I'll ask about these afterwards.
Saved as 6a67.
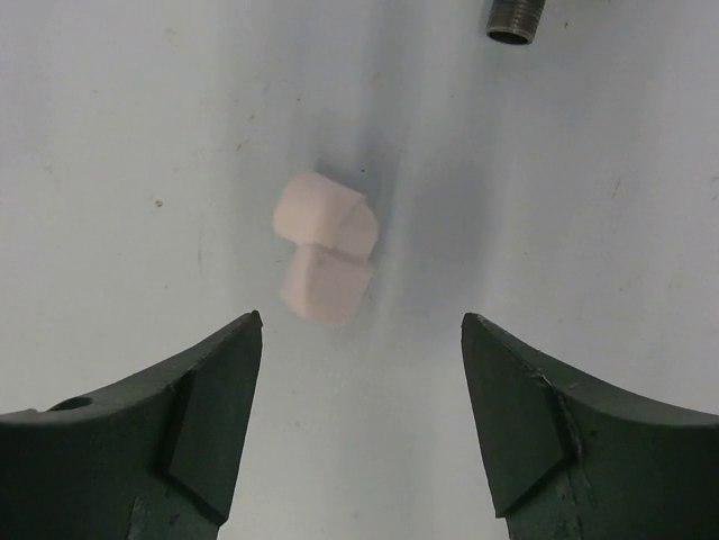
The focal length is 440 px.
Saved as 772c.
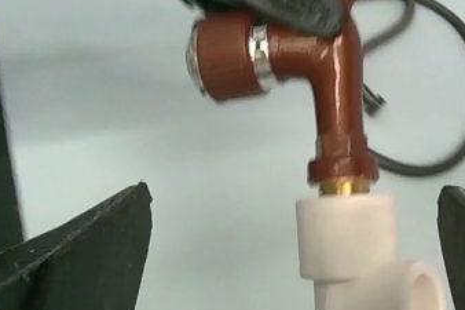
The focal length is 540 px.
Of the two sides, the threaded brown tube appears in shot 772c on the right.
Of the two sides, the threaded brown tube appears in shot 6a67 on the right.
